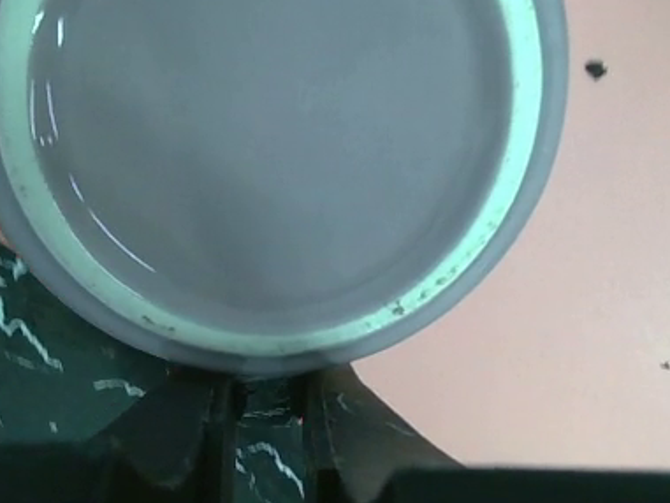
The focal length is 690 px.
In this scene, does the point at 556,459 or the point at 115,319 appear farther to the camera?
the point at 556,459

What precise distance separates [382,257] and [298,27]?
0.03 meters

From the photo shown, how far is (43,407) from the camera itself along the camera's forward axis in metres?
0.19

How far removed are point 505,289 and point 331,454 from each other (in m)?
0.14

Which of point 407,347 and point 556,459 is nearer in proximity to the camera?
point 407,347

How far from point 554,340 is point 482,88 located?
0.471 feet

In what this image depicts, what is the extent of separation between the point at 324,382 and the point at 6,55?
2.57 inches

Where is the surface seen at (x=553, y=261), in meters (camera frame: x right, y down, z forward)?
(0.065, 0.003, 0.210)

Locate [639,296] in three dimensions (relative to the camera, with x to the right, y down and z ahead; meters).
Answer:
(0.095, 0.014, 0.221)

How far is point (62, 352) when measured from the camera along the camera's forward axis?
0.18 m

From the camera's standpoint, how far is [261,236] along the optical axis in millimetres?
94

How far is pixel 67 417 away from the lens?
0.19 metres

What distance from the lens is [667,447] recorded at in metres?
0.24

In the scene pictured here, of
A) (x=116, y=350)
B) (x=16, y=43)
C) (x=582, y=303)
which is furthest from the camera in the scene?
(x=582, y=303)

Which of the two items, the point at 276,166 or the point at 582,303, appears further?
the point at 582,303

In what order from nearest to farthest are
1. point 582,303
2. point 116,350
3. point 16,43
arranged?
point 16,43 → point 116,350 → point 582,303

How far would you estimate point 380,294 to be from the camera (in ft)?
0.33

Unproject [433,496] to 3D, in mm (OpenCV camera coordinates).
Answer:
(6, 15, 42)

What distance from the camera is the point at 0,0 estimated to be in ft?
0.26

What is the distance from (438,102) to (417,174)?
10mm

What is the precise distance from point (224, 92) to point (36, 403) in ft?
0.45

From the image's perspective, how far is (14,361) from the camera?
0.18 metres

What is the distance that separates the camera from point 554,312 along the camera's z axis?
0.22 metres
